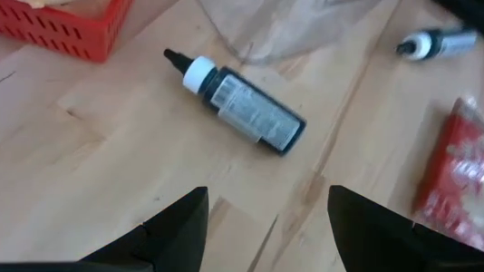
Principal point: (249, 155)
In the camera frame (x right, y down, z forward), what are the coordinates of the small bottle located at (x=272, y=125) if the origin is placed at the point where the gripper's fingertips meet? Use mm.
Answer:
(7, -37, 103)
